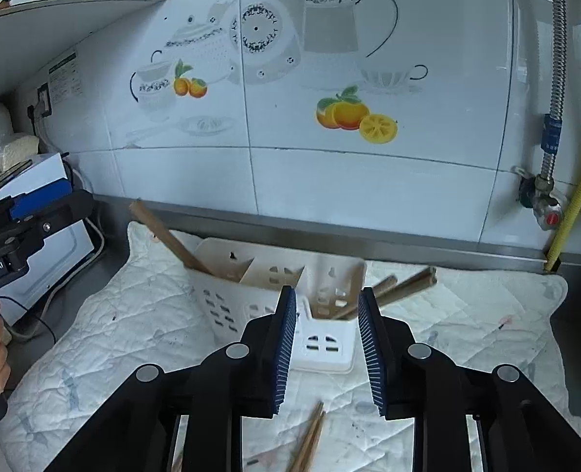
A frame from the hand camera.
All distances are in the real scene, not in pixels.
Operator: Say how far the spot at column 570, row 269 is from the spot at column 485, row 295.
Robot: 14.5 cm
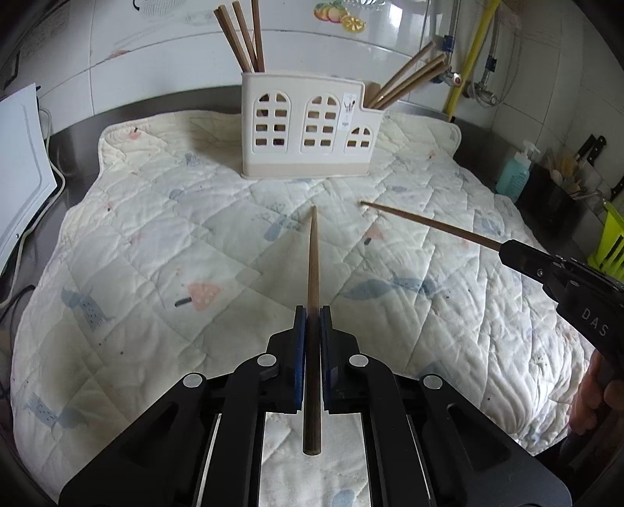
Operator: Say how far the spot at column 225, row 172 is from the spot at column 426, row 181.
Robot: 33.1 cm
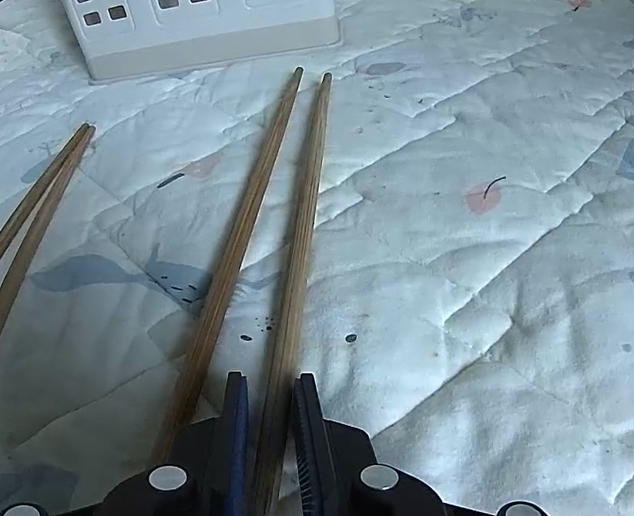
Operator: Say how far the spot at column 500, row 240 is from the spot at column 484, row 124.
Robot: 8.0 cm
